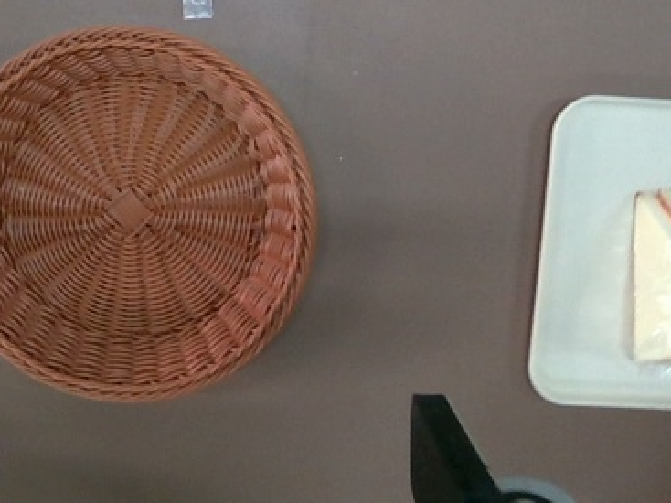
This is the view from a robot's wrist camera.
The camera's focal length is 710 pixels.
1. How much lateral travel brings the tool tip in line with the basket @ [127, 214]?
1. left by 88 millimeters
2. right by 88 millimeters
1
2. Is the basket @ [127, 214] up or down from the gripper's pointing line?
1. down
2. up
1
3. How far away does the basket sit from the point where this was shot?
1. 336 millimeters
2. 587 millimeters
2
